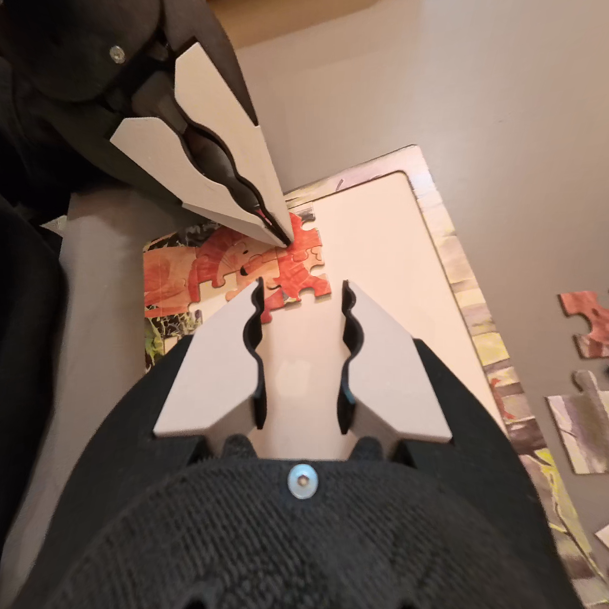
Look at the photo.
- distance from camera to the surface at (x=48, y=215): 0.28 m
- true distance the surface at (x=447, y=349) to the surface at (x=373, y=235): 0.08 m
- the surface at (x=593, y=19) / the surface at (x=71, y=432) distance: 0.43 m
